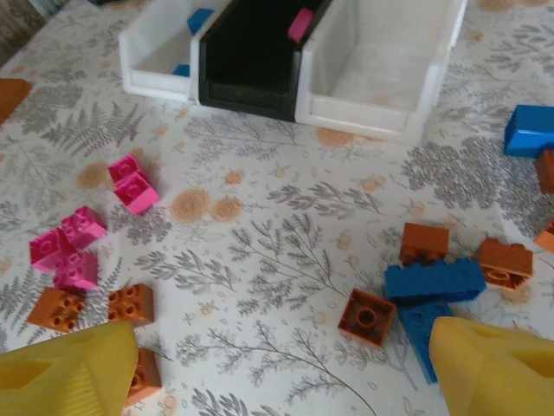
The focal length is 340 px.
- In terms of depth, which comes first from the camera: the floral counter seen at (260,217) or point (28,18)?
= floral counter seen at (260,217)
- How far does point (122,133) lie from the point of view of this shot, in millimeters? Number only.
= 430
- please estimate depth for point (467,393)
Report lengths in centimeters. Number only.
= 7.8
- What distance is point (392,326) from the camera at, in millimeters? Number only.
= 249
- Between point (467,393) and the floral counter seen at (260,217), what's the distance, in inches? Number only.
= 10.0
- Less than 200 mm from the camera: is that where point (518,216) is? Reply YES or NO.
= NO.
